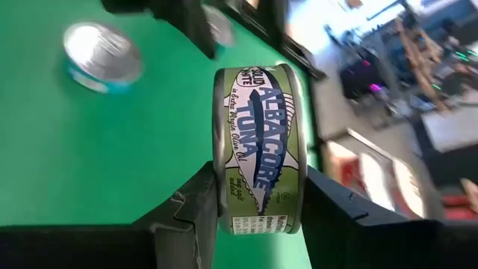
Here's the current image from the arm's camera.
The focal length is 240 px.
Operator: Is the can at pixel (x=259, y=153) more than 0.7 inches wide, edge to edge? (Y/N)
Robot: Y
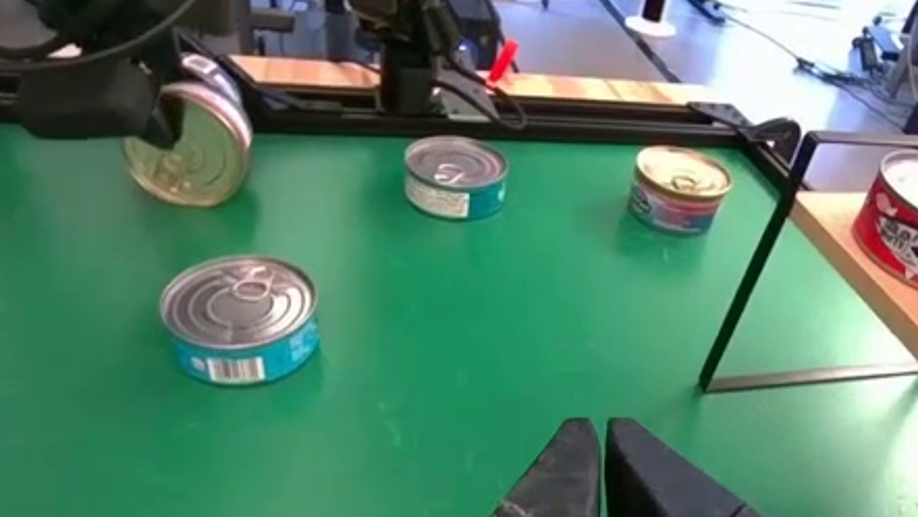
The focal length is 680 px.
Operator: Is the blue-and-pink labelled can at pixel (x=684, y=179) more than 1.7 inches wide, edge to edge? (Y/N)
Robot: Y
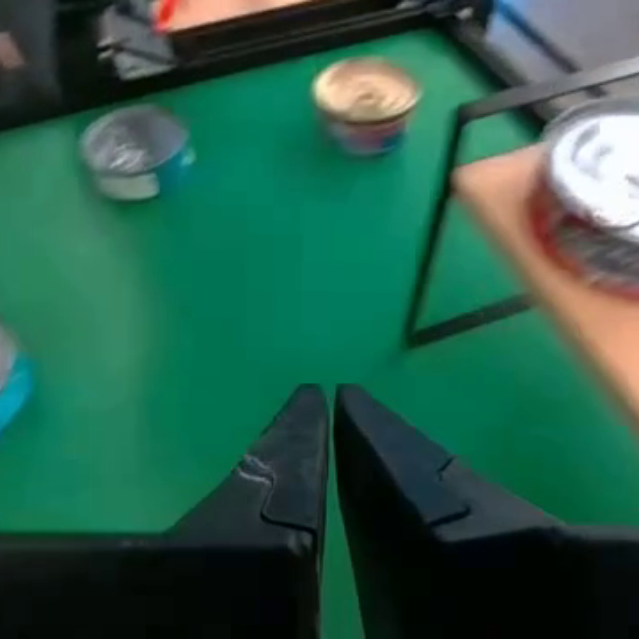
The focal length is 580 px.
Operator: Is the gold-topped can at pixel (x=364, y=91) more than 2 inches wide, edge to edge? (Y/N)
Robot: Y
